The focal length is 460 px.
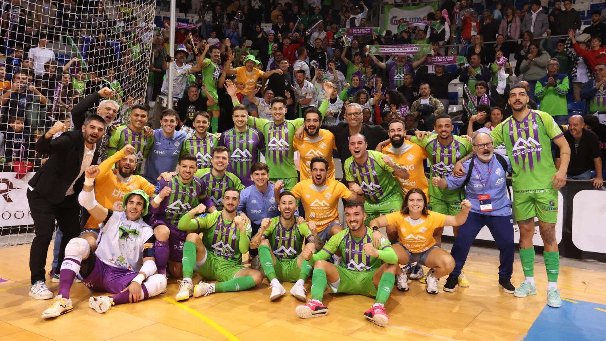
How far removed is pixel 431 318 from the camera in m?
4.99

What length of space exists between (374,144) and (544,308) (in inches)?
128

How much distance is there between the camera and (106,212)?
17.6ft

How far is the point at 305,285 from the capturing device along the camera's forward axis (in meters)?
6.10

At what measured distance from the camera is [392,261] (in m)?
5.16

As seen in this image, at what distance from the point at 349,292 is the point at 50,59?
730 centimetres

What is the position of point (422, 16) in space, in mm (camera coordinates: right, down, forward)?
(4537, -5832, 17453)

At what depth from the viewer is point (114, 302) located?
5.09m

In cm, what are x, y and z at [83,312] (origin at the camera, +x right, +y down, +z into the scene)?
(-233, 151, 490)

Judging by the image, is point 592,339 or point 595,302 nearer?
point 592,339

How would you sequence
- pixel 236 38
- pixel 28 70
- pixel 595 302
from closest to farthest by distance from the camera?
1. pixel 595 302
2. pixel 28 70
3. pixel 236 38

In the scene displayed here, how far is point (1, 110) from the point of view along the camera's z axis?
27.8 ft

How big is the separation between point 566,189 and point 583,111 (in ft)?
13.5

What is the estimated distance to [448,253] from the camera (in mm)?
5820

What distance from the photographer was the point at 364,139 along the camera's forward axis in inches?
250

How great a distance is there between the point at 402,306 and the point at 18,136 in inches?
303

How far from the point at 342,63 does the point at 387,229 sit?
926cm

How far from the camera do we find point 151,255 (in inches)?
221

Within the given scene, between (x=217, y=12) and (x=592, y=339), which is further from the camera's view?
(x=217, y=12)

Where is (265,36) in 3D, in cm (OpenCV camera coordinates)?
(-119, -422, 1450)

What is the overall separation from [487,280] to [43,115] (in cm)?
831

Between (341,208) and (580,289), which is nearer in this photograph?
(580,289)

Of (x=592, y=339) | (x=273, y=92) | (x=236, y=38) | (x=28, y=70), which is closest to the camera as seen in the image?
(x=592, y=339)
